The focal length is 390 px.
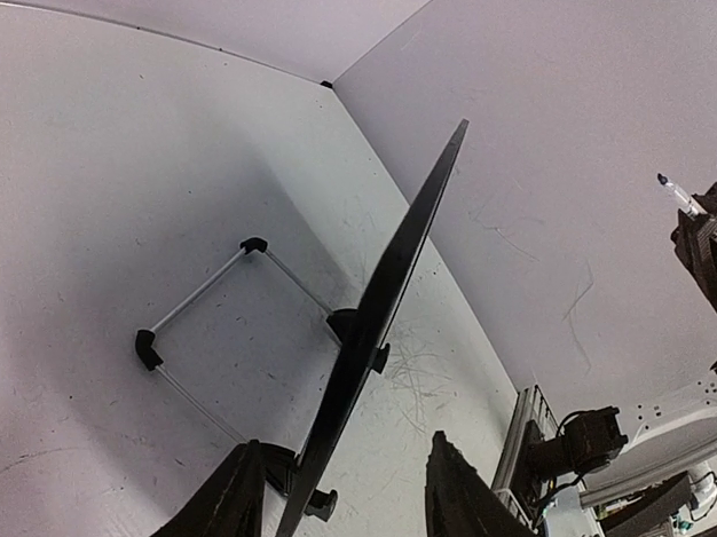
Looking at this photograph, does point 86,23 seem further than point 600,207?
No

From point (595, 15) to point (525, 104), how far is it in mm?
233

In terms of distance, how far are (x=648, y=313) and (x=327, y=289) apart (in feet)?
1.906

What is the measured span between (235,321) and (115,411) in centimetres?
12.0

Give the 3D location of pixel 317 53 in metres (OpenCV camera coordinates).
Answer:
(-0.074, -0.401, 0.649)

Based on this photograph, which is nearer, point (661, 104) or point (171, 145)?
point (171, 145)

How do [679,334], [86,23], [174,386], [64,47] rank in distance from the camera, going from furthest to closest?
[679,334] > [86,23] > [64,47] > [174,386]

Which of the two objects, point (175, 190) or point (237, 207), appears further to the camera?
point (237, 207)

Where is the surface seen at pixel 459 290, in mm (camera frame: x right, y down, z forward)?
(182, 39, 685)

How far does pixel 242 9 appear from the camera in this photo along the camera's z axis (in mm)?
463

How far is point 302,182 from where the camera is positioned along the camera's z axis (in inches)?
18.17

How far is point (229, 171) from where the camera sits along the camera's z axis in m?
0.367

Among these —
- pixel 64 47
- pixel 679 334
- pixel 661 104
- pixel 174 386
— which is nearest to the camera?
pixel 174 386

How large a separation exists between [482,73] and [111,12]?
2.005 feet

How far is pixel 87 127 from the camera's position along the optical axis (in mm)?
251

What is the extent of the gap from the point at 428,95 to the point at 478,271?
0.347 m

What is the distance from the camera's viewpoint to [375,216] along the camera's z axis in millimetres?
567

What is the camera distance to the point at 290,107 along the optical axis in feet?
1.801

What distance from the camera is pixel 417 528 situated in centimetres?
30.5

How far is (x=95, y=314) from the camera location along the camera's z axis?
7.84 inches

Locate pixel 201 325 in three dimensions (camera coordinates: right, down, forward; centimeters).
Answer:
(-11.1, 4.1, 25.8)

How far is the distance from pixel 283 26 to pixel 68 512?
25.86 inches

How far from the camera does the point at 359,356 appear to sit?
0.229 feet
